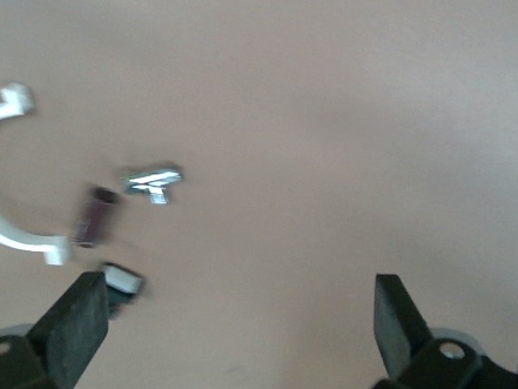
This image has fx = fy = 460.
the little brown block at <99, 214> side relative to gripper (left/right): left
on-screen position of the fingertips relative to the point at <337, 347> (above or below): above
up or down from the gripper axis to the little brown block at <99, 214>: down
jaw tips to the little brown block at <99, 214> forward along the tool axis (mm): 315
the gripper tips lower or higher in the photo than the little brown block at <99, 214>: lower
